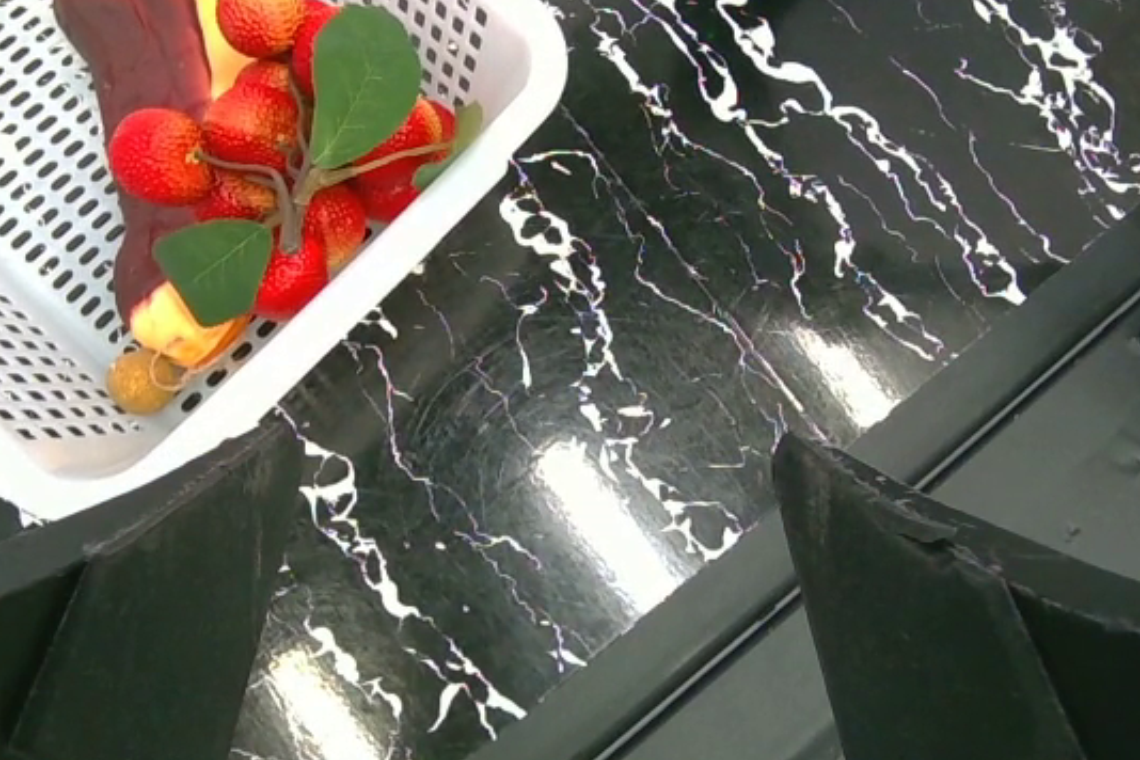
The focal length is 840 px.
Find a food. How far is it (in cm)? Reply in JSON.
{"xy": [261, 1], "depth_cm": 32.5}
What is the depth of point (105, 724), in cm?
8.6
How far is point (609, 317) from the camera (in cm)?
41.3
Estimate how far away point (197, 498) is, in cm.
10.6
